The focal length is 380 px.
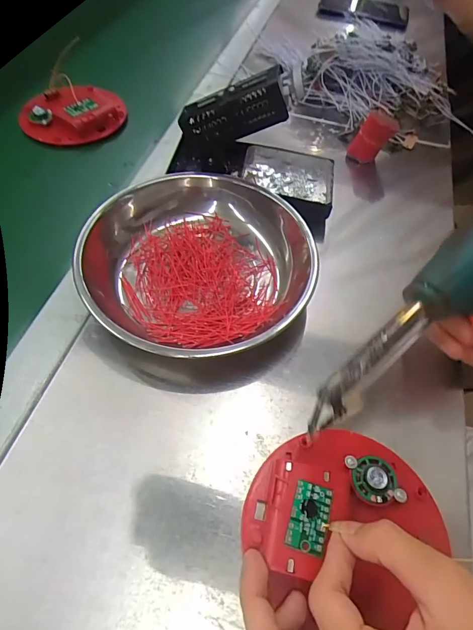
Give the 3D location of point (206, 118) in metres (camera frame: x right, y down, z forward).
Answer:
(-0.026, -0.173, 0.336)

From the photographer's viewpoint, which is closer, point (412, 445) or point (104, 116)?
point (412, 445)

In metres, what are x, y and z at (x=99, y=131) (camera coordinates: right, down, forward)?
(-0.158, -0.213, 0.442)

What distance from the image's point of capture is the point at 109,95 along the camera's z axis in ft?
1.541

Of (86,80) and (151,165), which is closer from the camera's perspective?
(151,165)

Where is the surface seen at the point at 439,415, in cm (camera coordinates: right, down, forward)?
(17.8, 8.9, 33.5)

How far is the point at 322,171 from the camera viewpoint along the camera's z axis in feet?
1.349

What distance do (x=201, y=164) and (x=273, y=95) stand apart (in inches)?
4.15

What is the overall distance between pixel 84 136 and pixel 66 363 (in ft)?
0.936

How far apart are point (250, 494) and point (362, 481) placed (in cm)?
7.3

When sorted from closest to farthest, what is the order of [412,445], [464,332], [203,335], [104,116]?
[464,332], [203,335], [412,445], [104,116]

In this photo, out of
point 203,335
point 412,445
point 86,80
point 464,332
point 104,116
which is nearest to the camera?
point 464,332

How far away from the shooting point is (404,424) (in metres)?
0.342

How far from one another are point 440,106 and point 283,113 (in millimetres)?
322

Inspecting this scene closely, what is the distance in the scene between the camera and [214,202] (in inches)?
13.88

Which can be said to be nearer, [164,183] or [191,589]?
[191,589]

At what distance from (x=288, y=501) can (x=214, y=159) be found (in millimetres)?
309

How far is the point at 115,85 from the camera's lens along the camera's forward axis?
4.677 ft

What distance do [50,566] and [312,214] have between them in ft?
1.127

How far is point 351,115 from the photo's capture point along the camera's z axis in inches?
19.15

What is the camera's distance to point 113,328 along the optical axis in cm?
26.6

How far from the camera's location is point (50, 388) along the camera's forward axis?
276mm

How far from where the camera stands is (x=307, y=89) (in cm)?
49.8
